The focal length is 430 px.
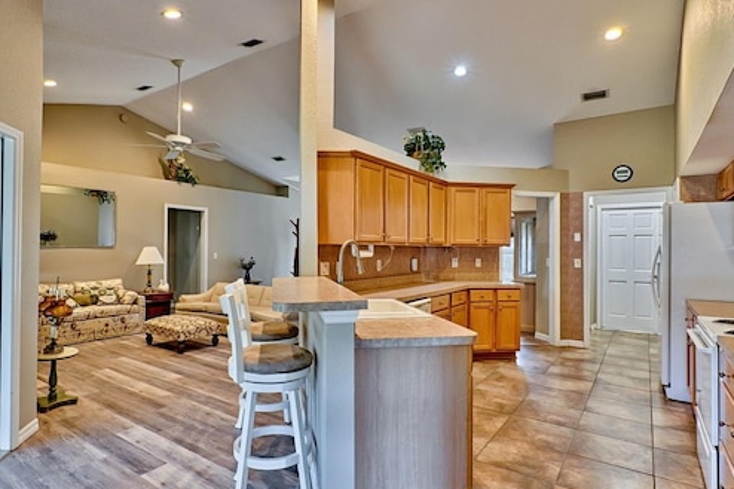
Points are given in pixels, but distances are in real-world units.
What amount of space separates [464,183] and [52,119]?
6059 millimetres

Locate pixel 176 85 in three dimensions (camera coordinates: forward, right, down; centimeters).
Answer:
(585, -271, -224)

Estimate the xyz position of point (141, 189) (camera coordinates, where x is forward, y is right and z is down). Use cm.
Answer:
(705, -388, -94)

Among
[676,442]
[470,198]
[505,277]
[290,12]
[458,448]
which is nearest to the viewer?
[458,448]

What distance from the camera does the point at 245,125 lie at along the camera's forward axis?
7.15 metres

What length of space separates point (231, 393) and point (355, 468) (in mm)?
2153

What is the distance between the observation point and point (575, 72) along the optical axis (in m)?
4.99

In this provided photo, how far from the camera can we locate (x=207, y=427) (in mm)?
2943

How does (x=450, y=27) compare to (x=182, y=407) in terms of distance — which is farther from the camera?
(x=450, y=27)

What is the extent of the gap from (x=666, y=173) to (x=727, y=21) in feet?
12.8

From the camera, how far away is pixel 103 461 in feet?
7.95

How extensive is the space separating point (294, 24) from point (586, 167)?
404cm

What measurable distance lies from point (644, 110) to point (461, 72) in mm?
2289

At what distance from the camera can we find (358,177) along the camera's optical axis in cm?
351

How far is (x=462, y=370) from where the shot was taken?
2009 mm

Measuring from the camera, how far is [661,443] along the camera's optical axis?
2.98m

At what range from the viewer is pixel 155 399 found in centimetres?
346

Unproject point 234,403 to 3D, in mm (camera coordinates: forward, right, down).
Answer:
(3434, -1099, 1304)

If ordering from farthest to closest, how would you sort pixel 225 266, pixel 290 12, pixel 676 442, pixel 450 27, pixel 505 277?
1. pixel 225 266
2. pixel 505 277
3. pixel 450 27
4. pixel 290 12
5. pixel 676 442

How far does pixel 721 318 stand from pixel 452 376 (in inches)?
72.3

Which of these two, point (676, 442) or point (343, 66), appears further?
point (343, 66)

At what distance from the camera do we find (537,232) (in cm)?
606

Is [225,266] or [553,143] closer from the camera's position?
[553,143]
